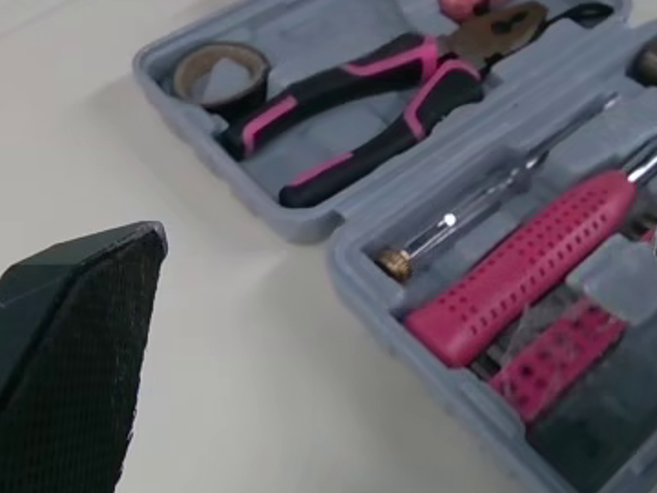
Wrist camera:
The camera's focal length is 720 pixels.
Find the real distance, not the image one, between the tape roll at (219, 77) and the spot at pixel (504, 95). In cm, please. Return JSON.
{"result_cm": 11.9}
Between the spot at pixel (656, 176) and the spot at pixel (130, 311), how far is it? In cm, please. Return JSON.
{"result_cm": 23.1}
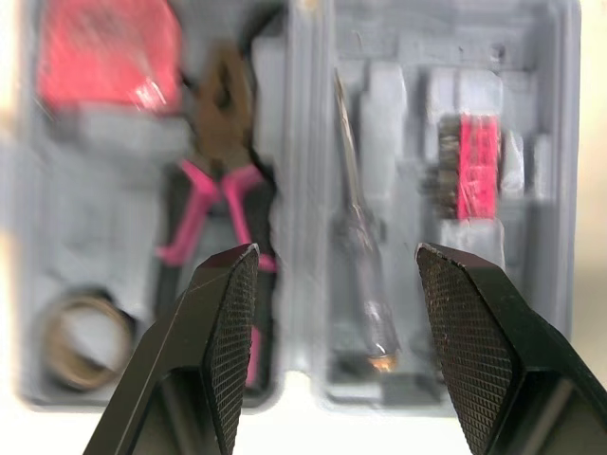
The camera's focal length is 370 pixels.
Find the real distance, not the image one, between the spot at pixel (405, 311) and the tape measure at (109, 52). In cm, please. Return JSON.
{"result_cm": 17.4}
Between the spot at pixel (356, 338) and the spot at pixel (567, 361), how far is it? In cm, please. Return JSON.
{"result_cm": 12.0}
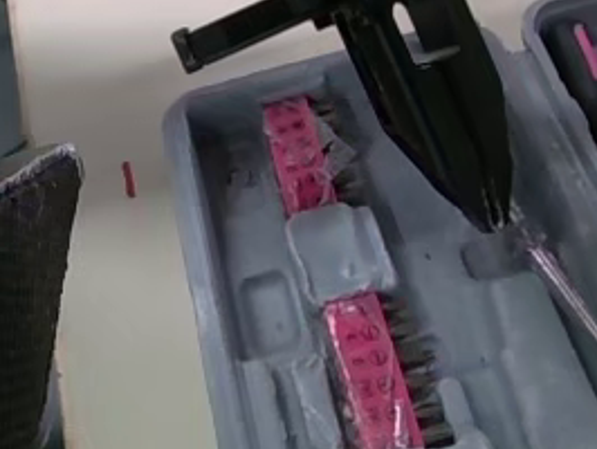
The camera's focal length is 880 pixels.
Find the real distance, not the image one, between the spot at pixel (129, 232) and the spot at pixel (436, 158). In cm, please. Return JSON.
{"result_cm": 11.8}
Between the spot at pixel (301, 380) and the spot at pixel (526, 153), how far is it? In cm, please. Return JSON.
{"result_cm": 9.9}
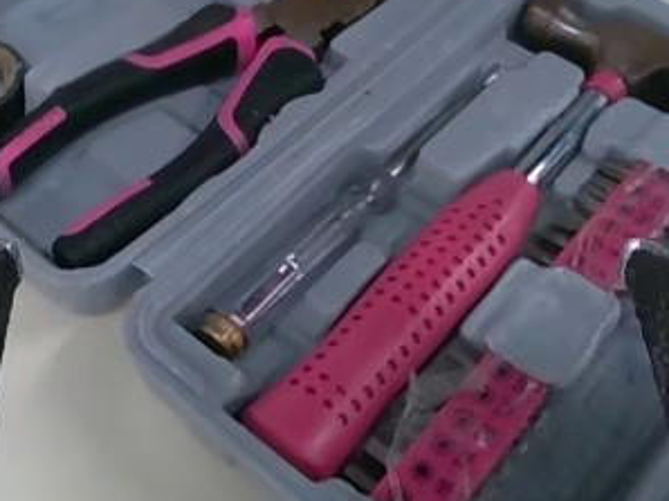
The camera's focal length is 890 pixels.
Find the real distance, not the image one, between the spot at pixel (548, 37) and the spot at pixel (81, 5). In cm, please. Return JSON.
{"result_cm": 15.0}
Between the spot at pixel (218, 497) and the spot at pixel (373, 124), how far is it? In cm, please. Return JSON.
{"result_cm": 10.9}
